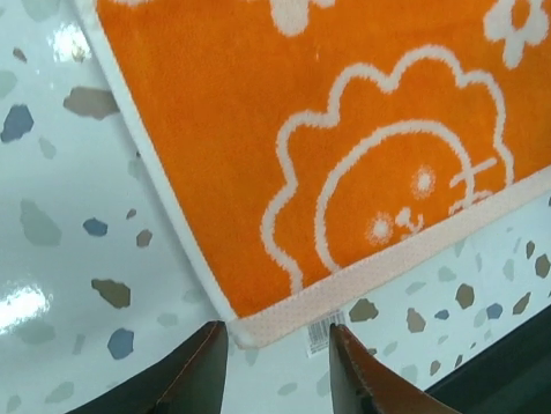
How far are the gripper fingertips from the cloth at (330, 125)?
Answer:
11.2 centimetres away.
